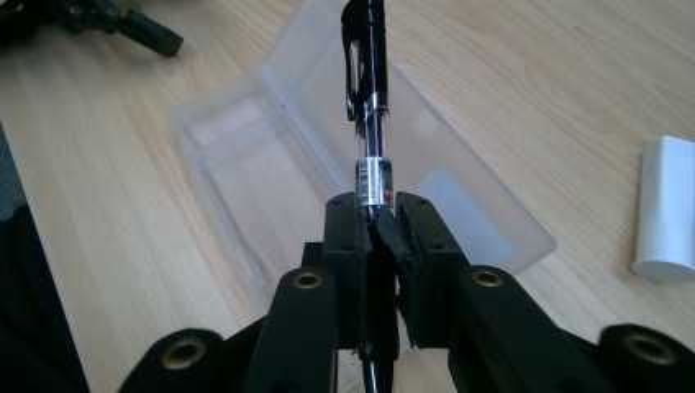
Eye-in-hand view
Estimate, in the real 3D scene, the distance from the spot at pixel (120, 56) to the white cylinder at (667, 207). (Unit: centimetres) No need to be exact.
40
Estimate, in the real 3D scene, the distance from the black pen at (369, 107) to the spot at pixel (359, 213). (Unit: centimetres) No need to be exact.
3
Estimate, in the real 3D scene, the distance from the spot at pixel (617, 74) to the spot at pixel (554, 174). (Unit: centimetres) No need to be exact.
11
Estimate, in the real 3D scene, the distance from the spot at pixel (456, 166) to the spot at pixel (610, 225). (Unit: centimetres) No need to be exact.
12
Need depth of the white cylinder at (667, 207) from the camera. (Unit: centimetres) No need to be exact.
20
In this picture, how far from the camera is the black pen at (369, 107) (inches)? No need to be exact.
4
